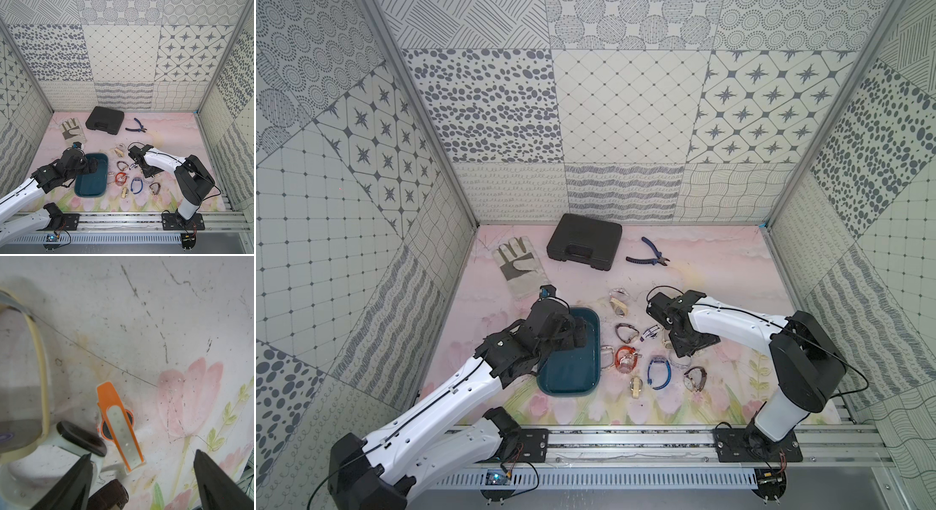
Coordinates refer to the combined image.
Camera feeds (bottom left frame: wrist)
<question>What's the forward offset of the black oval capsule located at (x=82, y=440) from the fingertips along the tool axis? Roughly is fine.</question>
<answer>10 millimetres</answer>
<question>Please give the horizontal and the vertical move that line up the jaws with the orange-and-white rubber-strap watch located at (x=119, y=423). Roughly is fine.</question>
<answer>left by 15 millimetres and up by 24 millimetres</answer>
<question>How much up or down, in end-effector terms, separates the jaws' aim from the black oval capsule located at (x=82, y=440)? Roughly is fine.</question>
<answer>up by 7 millimetres</answer>
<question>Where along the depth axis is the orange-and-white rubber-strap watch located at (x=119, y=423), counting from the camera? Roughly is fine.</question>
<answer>92 millimetres</answer>
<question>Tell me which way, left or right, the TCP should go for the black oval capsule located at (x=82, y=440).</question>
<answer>left</answer>
